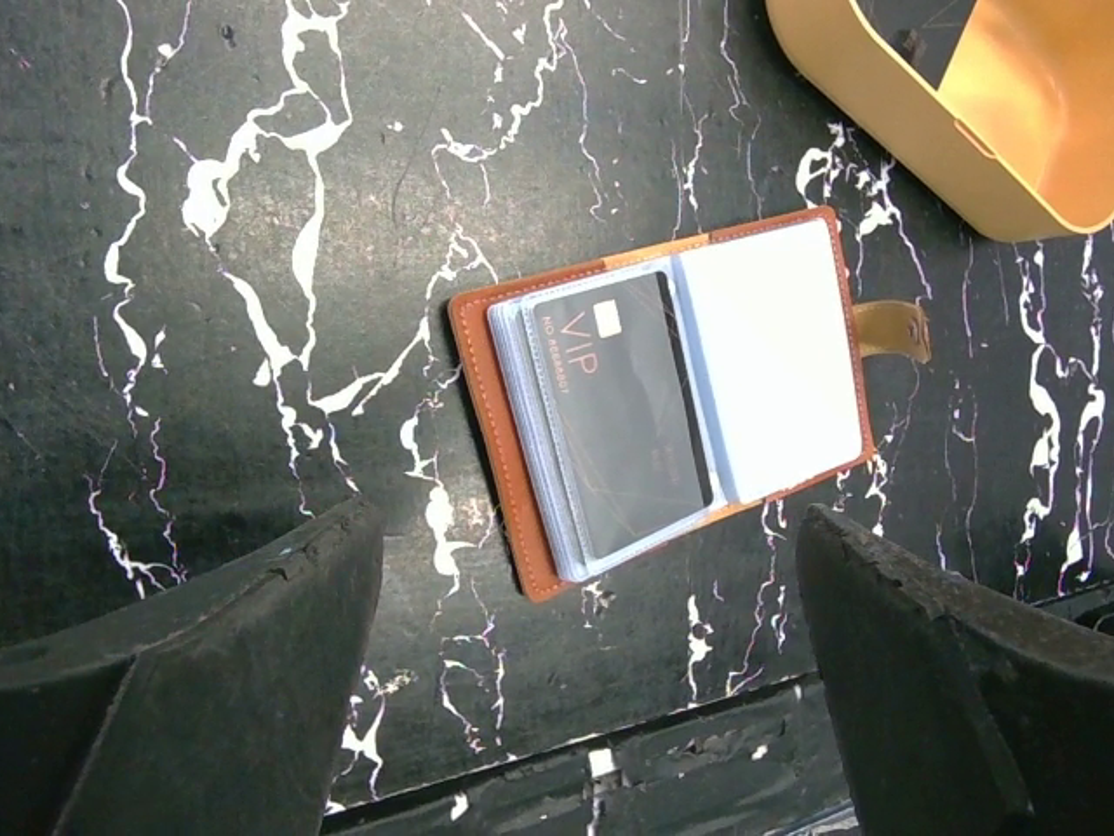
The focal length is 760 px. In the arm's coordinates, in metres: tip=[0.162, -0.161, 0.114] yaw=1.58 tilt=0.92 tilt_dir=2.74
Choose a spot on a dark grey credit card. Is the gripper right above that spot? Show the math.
Dark grey credit card: at (615, 375)
Going straight down, the gripper lands at: (441, 463)
Gap right in the image ≈ 0.053 m
Gap up in the image ≈ 0.029 m
Image right, in the arm's axes = (cos(yaw), sin(yaw)) = (cos(1.58), sin(1.58)) = (-0.009, 1.000)
Image up, in the arm's axes = (-sin(yaw), cos(yaw)) = (-1.000, -0.009)
Move = gap right · image right + gap up · image up = 0.053 · (-0.009, 1.000) + 0.029 · (-1.000, -0.009) = (-0.029, 0.053) m
Goal = tip + move = (0.162, -0.161) + (-0.029, 0.053) = (0.133, -0.108) m
Length of the move = √((-0.029)² + 0.053²) = 0.060 m
Lined up (within 0.02 m)? 0.060 ≥ 0.02, so no
